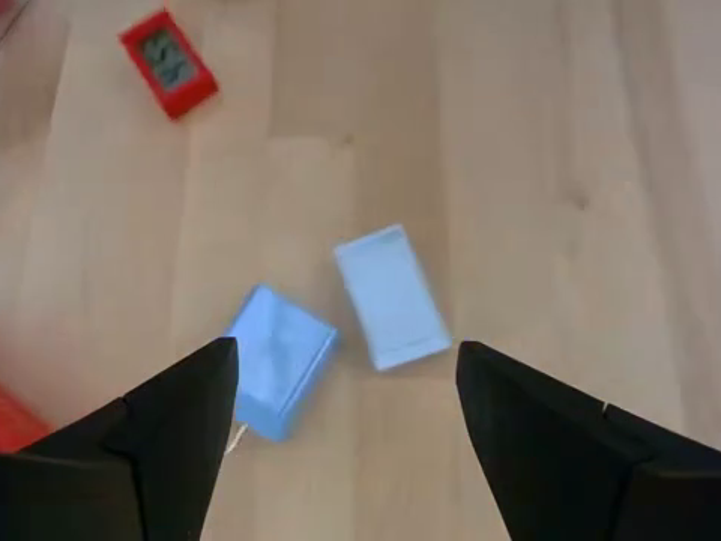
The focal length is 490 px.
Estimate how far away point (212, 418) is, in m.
0.087
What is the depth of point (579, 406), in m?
0.073
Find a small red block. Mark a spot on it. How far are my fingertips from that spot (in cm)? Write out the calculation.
Where the fingertips would meet: at (345, 360), depth ≈ 11.0 cm
Small red block: at (168, 60), depth ≈ 28.6 cm
Forward = object depth - fingertip depth = 28.6 - 11.0 = 17.6 cm
Right of the fingertips ≈ -8.8 cm
Down from the fingertips ≈ -14.6 cm
Total distance = √(forward² + right² + down²) = √(17.6² + (-8.8)² + (-14.6)²) = 24.5 cm
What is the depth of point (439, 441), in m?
0.215
